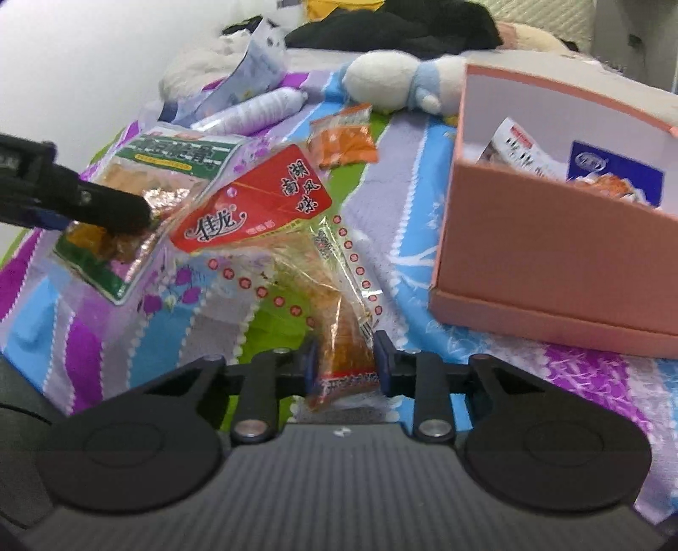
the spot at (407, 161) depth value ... 359 mm.
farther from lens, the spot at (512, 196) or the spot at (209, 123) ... The spot at (209, 123).
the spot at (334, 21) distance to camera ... 667 mm.
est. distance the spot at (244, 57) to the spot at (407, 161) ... 328 mm.
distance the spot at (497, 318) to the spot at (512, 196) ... 86 mm.
